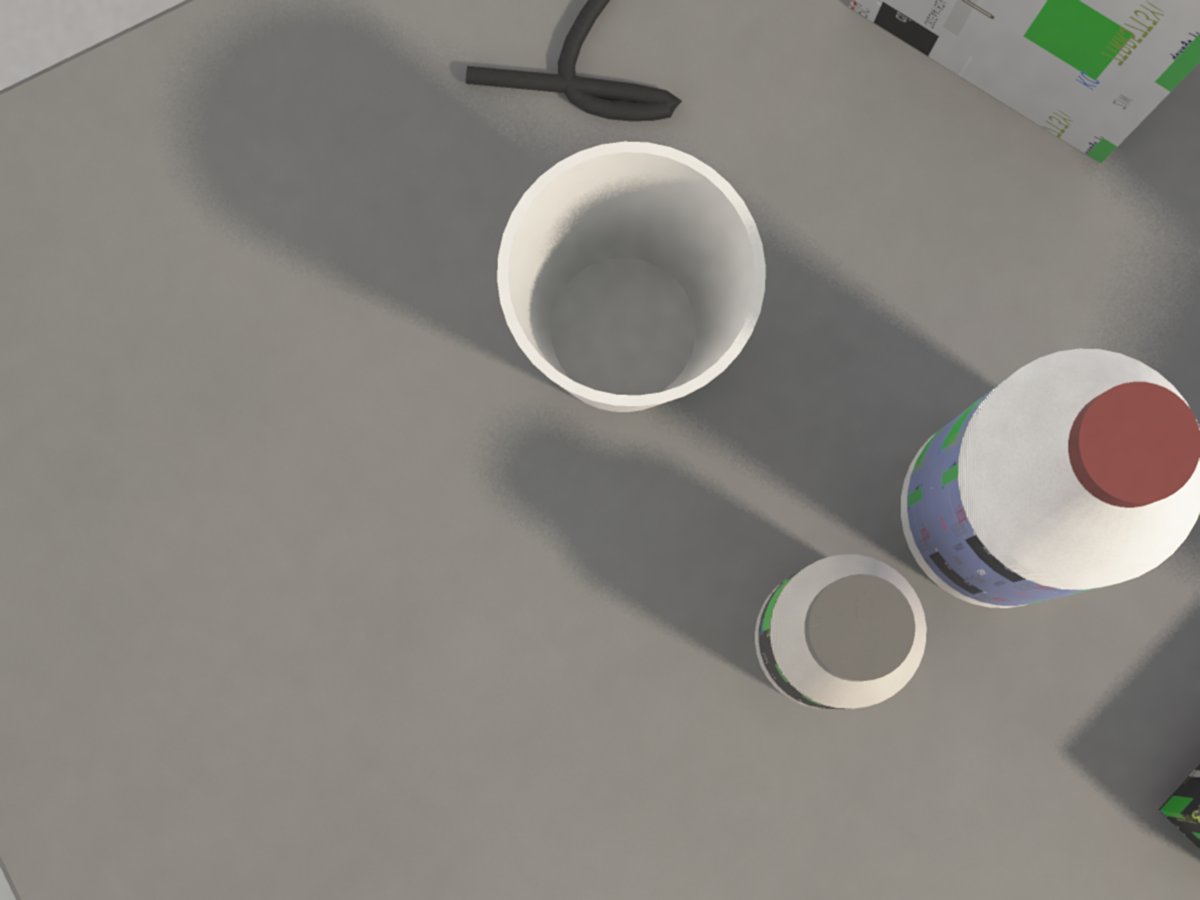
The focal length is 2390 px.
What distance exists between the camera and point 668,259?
0.764 m

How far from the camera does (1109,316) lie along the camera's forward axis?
0.781 meters

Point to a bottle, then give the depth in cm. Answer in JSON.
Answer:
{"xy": [1055, 482], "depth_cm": 61.0}

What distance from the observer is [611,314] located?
77.4cm

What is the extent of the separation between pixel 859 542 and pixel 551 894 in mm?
149

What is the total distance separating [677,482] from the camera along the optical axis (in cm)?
77.3

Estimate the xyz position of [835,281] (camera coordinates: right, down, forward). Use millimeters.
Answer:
(77, -55, 781)

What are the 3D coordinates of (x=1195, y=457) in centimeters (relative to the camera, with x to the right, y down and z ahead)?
(14.5, 0.2, 58.3)

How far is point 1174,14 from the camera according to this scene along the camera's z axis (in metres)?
0.644

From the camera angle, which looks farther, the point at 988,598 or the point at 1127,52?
the point at 988,598

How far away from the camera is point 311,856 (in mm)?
758

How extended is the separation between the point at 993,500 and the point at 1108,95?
161 mm

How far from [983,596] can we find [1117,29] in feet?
0.581

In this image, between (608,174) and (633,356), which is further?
(633,356)

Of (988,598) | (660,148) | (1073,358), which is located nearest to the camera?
(1073,358)

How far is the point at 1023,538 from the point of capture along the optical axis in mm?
631

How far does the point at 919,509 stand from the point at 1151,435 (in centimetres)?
15.5

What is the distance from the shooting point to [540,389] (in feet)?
2.545
